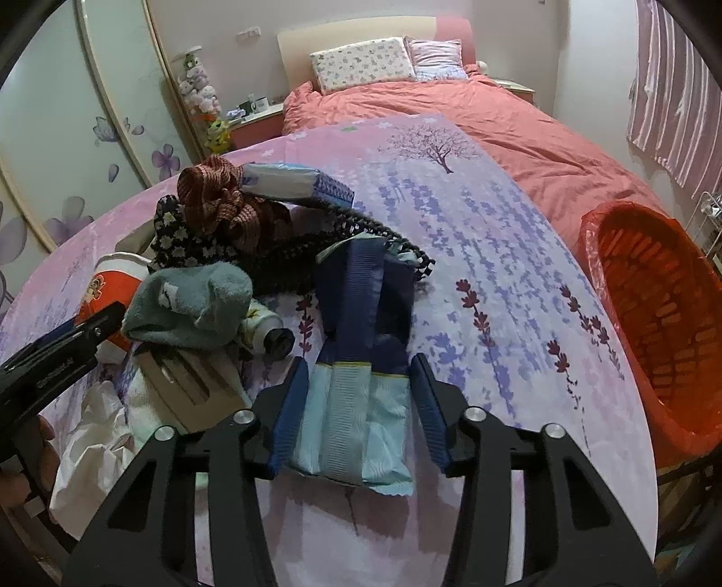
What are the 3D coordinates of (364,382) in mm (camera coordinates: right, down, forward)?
(1, 32, 98)

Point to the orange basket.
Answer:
[654,316]

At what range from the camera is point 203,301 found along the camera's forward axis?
0.120 m

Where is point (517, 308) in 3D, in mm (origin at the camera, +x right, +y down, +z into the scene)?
(88, 8, 139)

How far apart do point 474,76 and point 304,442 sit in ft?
7.629

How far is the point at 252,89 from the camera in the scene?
155.9 cm

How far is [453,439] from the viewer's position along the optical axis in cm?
6.8

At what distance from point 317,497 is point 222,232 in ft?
0.489

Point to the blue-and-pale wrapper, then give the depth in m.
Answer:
[356, 361], 0.103 m

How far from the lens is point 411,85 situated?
138.5 cm

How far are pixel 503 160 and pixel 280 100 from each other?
5.788 ft

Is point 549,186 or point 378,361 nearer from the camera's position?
point 378,361

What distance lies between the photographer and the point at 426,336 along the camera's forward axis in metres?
0.138

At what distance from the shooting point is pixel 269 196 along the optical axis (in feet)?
0.485

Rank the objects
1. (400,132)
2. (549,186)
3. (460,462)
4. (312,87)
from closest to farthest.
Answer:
(460,462), (400,132), (549,186), (312,87)

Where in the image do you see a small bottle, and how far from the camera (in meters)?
(266,329), 0.129 meters

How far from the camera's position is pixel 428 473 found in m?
0.098

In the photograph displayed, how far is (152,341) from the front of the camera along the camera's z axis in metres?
0.126

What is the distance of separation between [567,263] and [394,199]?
14.0 cm

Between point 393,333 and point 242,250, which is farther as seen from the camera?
point 242,250
